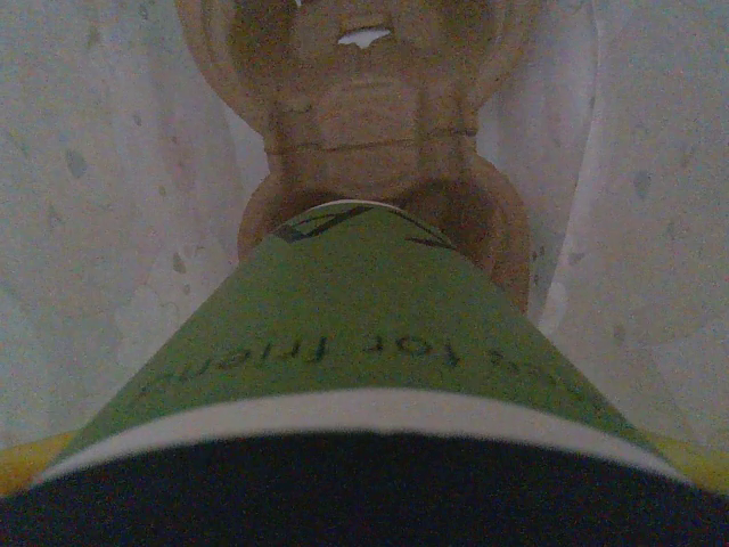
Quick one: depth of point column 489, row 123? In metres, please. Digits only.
0.185
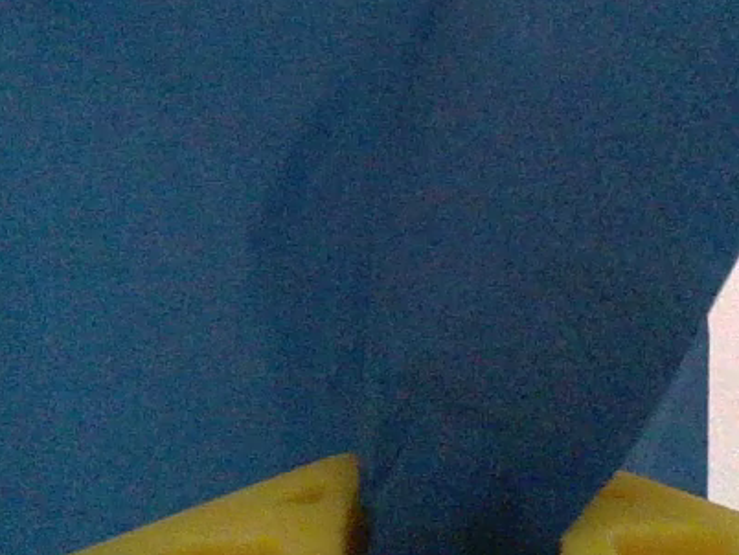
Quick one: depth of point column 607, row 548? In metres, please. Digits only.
0.067
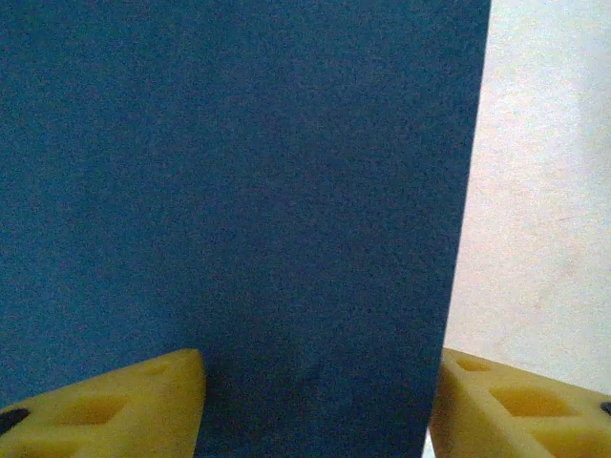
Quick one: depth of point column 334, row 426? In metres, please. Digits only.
0.088
